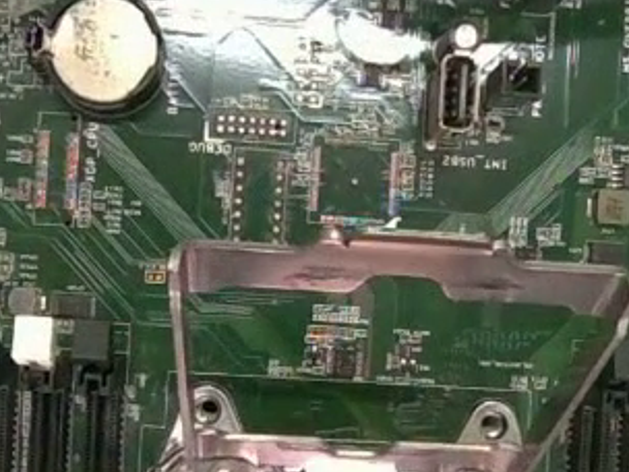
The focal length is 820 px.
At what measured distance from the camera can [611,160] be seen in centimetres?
16.7

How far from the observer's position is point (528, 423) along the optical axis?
0.161 metres

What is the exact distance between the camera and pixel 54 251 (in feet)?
0.522

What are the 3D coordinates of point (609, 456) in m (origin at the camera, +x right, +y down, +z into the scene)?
(0.059, 0.044, 0.159)

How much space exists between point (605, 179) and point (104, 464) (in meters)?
0.114

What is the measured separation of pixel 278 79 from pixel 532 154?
0.053 metres

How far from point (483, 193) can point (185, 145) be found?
0.060 metres

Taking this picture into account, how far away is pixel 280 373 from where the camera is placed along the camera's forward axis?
0.159 meters

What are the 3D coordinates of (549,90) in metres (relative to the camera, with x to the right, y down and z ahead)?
(0.047, -0.029, 0.168)

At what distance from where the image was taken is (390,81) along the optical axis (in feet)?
0.545

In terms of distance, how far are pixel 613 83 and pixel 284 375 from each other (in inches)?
3.48

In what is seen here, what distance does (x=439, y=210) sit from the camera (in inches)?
6.47

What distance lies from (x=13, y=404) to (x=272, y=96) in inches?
3.06

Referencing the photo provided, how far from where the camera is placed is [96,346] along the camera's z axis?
141 millimetres

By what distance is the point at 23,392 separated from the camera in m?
0.152

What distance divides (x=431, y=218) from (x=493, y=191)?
14 mm

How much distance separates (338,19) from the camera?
166mm

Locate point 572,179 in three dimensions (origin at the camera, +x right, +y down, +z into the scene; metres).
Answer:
(0.052, -0.011, 0.167)
